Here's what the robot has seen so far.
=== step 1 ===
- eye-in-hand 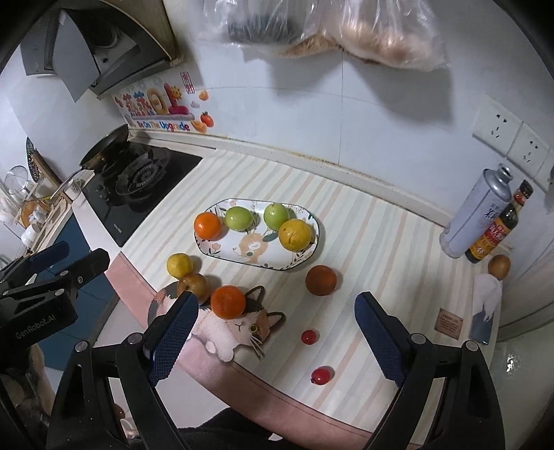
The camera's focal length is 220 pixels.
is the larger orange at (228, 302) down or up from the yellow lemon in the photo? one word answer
down
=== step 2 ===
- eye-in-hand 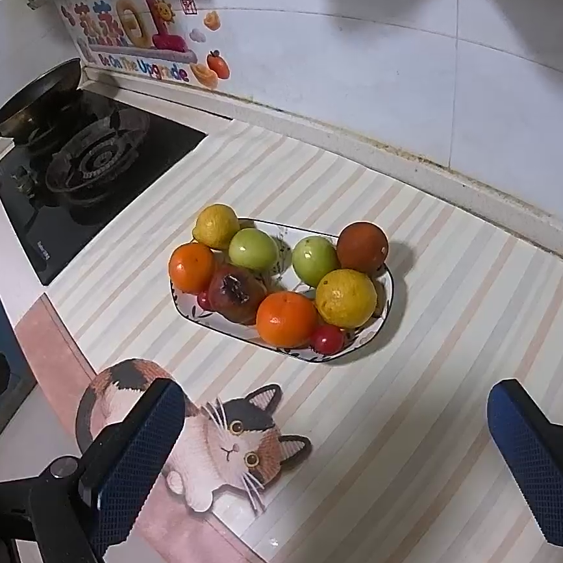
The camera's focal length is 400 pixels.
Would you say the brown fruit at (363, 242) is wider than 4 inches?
no
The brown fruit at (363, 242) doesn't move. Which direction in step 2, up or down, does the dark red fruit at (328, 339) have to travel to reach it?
up
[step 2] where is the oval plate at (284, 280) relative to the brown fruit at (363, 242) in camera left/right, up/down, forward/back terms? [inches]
left by 3.5 inches / down by 1.6 inches / forward by 2.7 inches
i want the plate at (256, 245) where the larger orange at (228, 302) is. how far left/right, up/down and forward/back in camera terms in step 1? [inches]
left by 1.7 inches / down by 3.7 inches / back by 4.0 inches
